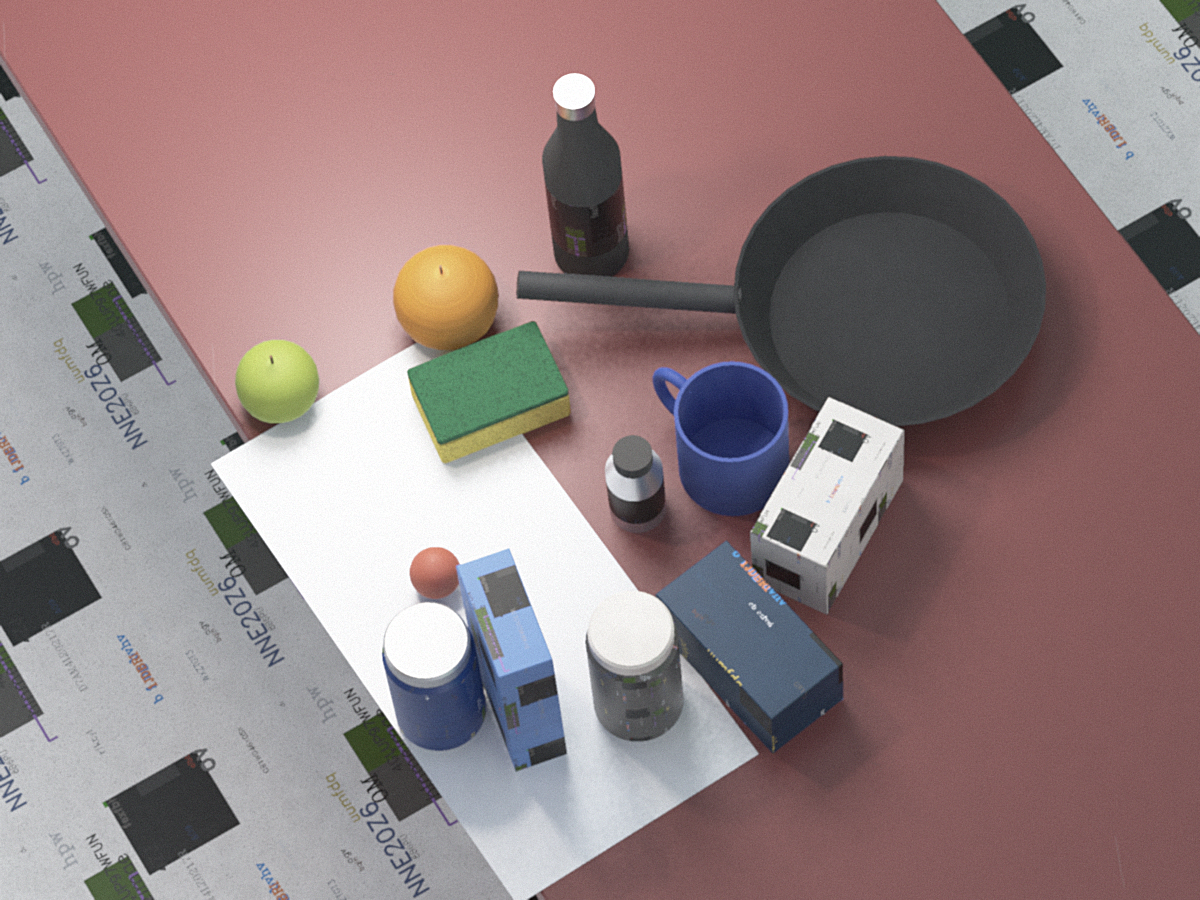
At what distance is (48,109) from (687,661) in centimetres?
72.1

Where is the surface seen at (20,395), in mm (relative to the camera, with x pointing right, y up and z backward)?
(-583, 55, -4176)

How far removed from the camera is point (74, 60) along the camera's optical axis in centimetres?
338.3

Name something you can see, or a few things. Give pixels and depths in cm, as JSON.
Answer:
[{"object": "ball", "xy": [434, 572], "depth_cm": 310.5}, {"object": "sponge", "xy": [489, 392], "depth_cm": 317.4}]

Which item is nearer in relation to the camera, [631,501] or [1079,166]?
[631,501]

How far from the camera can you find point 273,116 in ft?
10.981

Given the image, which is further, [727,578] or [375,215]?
[375,215]

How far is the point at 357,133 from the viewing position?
10.942ft

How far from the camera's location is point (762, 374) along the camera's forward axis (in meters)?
3.111

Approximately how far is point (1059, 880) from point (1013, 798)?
7.2cm

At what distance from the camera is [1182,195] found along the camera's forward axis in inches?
165.80

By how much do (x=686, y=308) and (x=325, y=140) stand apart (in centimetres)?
34.8

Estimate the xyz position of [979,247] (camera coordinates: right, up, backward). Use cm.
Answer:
(29.7, 15.9, -324.9)

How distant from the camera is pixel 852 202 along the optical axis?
326.2cm

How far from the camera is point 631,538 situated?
315.2 cm

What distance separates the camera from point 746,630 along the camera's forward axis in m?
3.040

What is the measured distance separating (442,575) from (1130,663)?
0.517m
